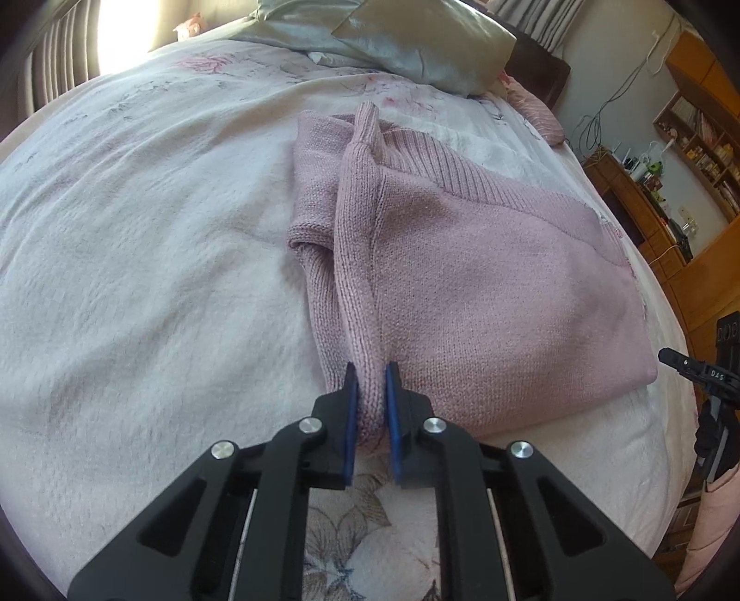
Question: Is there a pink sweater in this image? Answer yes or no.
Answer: Yes.

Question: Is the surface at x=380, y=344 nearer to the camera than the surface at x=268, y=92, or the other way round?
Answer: The surface at x=380, y=344.

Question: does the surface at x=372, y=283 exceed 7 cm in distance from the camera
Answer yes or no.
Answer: Yes.

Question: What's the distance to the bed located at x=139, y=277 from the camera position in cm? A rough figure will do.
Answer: 11 cm.

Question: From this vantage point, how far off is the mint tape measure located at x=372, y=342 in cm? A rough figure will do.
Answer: Can't see any mint tape measure.

